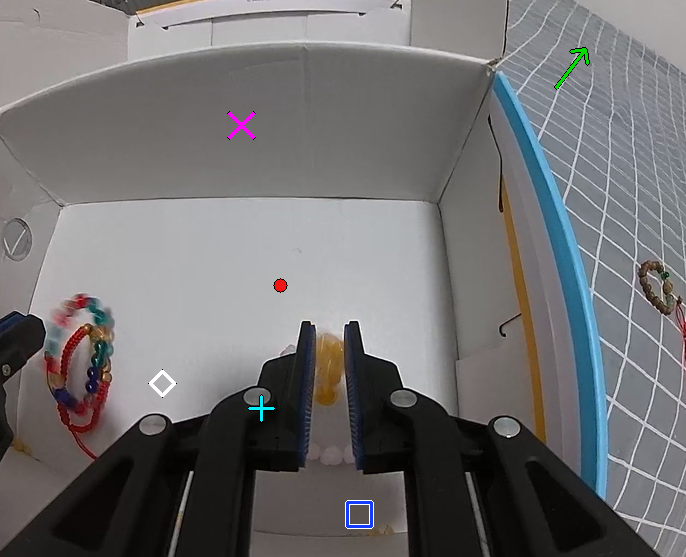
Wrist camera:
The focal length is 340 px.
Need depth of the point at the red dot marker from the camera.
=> Approximately 0.207 m.
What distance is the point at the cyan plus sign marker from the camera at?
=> 0.074 m.
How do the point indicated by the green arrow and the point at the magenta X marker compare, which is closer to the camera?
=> The point at the magenta X marker is closest.
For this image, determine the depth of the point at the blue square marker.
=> Around 0.155 m.
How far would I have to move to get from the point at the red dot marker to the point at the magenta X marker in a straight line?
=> About 0.099 m.
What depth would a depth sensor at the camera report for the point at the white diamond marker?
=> Roughly 0.178 m.
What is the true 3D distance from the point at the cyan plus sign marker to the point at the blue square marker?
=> Close to 0.135 m.
